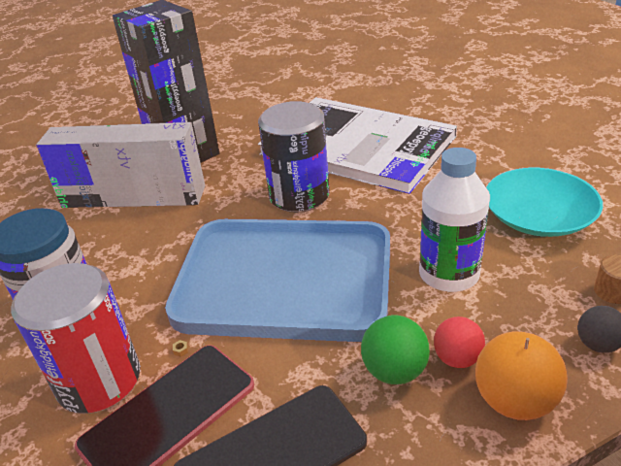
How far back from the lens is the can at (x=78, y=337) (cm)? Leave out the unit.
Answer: 46.3
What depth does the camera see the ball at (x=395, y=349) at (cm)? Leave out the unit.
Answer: 48.2
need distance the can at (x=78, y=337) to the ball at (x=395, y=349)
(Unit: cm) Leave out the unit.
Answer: 24.3
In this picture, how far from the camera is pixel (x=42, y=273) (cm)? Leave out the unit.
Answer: 49.5
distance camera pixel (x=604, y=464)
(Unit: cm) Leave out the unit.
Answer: 112.0
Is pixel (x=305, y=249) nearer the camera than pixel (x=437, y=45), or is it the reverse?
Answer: pixel (x=305, y=249)
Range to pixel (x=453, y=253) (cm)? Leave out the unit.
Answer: 56.9
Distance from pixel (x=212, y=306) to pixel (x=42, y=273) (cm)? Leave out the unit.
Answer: 16.6
